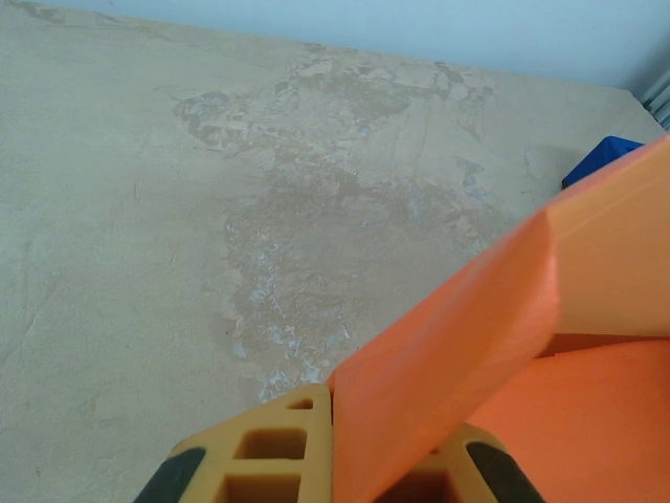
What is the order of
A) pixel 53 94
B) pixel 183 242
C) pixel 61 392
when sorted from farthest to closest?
pixel 53 94
pixel 183 242
pixel 61 392

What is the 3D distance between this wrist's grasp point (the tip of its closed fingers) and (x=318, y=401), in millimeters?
16

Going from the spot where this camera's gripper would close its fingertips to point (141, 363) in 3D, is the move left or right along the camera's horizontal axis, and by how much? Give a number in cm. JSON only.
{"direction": "left", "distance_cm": 10.9}

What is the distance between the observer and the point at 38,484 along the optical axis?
190mm

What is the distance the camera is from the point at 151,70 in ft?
1.25

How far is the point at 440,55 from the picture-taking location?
58.8 centimetres

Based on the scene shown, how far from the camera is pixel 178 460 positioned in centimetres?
6.1

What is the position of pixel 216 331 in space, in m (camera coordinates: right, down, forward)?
(-0.071, 0.051, 0.254)

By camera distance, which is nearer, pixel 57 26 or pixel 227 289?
pixel 227 289

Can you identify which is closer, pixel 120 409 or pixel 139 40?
pixel 120 409

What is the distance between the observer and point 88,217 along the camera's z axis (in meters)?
0.28

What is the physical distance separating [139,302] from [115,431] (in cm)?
7.5

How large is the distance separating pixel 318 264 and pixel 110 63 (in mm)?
276

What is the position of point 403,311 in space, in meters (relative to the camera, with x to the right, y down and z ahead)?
(0.053, 0.045, 0.296)

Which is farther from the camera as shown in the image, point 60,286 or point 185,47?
point 185,47

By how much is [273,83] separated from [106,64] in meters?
0.15

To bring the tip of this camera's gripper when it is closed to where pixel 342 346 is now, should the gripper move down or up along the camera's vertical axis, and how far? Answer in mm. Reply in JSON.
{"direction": "down", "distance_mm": 30}

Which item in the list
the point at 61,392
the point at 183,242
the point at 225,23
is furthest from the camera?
the point at 225,23

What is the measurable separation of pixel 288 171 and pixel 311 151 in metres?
0.04

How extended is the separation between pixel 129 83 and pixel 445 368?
401mm

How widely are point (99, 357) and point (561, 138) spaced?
0.53 metres

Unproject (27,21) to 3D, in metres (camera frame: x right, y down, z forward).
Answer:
(-0.284, -0.213, 0.379)

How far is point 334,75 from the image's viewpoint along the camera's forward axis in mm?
451

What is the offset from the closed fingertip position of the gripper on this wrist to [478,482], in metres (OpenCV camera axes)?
(0.019, -0.003, -0.040)

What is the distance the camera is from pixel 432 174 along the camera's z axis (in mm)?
394

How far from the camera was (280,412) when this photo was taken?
7.6cm

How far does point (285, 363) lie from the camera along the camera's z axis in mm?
253
